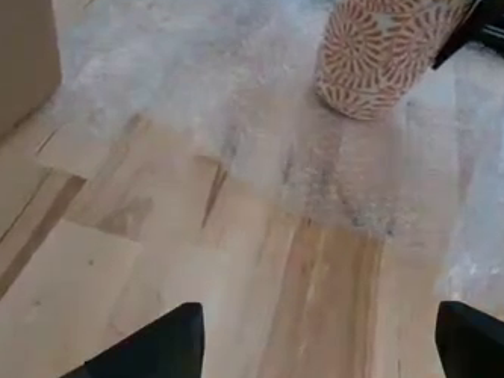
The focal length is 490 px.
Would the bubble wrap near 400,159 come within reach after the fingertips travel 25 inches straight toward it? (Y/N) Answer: Y
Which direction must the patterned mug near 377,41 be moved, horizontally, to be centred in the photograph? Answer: left
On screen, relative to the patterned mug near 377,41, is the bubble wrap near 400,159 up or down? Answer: down
